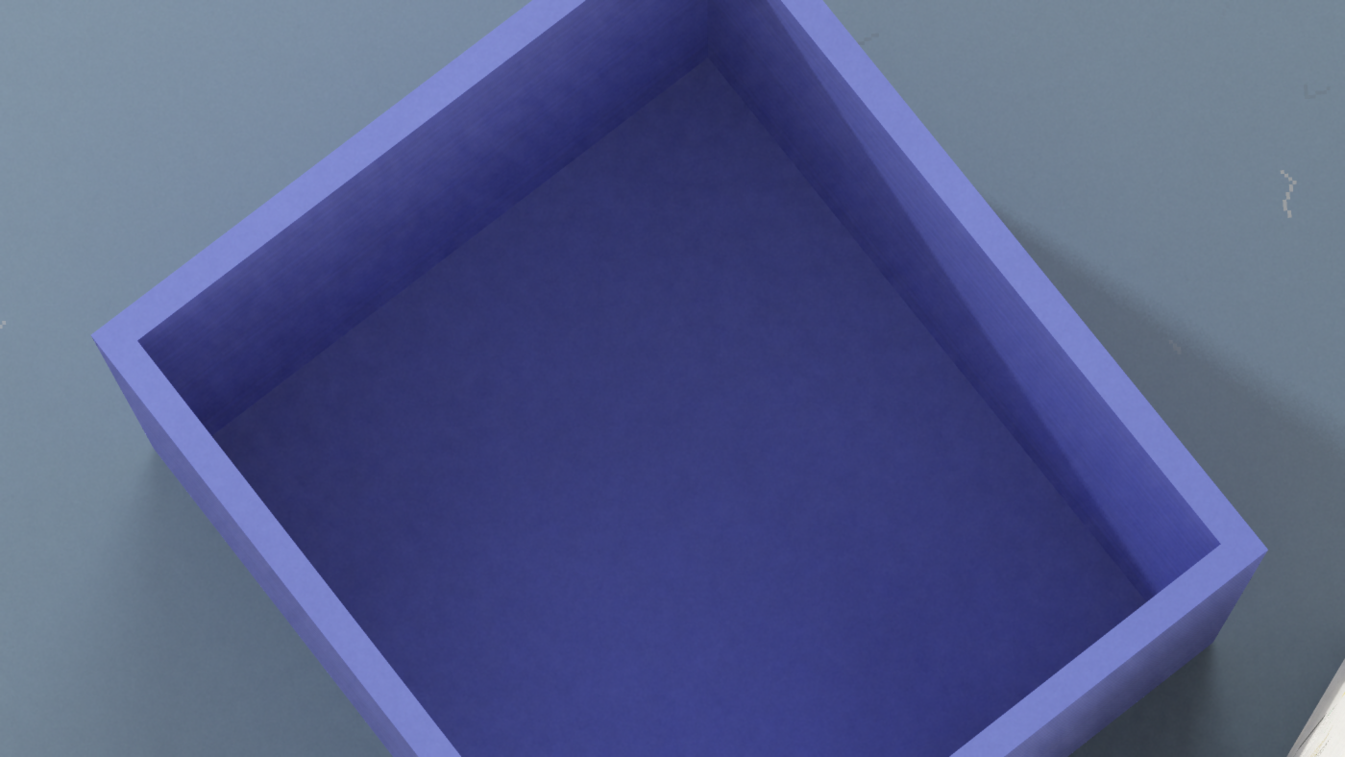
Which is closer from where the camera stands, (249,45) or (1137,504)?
(1137,504)

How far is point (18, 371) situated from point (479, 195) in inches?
2.88

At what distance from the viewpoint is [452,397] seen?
82.6 cm

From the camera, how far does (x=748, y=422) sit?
825 mm

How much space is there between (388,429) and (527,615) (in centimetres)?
3.3

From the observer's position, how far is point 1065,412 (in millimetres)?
774

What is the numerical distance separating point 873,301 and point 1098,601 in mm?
53

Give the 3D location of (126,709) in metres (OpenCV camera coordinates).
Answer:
(-0.077, 0.046, 0.821)

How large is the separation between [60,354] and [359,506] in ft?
0.159

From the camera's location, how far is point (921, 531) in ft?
2.696

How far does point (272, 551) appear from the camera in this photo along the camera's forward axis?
2.428 ft

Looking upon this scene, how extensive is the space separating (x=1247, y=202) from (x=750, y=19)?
9.1 centimetres

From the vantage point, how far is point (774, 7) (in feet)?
2.493

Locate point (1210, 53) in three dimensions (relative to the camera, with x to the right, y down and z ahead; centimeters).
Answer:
(7.7, -4.7, 83.7)

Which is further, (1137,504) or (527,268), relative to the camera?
(527,268)

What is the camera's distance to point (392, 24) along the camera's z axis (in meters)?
0.839

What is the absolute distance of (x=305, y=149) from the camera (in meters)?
0.836

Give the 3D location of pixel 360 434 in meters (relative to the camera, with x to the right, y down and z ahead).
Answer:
(-0.044, 0.008, 0.825)

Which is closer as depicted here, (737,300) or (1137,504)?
(1137,504)

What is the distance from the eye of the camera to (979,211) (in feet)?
2.452

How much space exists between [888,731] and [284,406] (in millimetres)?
97
